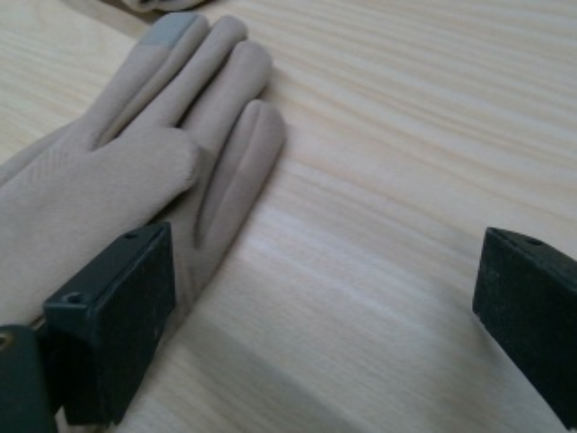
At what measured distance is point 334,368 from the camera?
0.329 ft

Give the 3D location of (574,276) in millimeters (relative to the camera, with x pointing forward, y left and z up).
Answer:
(66, -48, -10)

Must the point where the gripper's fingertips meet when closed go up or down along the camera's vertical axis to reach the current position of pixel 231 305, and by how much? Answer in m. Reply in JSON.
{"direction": "down", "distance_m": 0.019}

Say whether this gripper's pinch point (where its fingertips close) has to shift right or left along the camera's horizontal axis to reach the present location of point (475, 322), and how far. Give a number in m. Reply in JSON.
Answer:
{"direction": "right", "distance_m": 0.042}

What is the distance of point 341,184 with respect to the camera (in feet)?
0.42

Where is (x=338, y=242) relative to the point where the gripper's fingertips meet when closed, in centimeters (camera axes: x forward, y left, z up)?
(0.6, -0.7, -0.1)

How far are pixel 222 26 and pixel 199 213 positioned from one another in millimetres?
78

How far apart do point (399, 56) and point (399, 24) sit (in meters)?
0.02

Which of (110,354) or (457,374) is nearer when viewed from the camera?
(110,354)

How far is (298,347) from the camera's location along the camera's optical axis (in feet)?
0.34

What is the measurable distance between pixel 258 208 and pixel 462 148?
73 mm

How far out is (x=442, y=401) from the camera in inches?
3.76

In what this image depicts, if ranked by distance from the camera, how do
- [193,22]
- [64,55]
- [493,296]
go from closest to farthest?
1. [493,296]
2. [193,22]
3. [64,55]

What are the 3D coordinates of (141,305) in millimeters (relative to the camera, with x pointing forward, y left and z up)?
(72, 27, -16)

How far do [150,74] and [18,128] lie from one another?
61mm

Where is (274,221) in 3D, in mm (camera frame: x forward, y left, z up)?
(123, 4, -1)

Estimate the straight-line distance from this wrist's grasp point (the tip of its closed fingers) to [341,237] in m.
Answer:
0.01

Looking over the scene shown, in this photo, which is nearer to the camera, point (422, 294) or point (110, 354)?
point (110, 354)

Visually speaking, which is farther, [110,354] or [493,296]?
[493,296]

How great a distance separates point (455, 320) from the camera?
105 mm

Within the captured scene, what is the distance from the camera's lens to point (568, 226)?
0.386 ft

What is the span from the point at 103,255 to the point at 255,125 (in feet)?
0.24

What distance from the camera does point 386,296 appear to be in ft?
0.36

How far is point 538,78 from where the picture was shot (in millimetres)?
150

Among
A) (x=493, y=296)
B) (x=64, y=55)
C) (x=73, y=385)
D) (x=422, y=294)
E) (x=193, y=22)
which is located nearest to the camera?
(x=73, y=385)

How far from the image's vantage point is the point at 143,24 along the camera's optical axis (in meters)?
0.18
